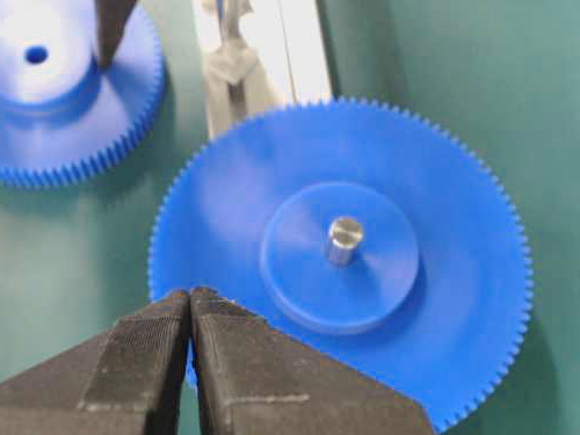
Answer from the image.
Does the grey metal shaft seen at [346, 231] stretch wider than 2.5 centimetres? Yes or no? No.
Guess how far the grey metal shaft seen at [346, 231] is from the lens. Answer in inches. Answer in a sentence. The grey metal shaft seen at [346, 231] sits 10.5 inches from the camera.
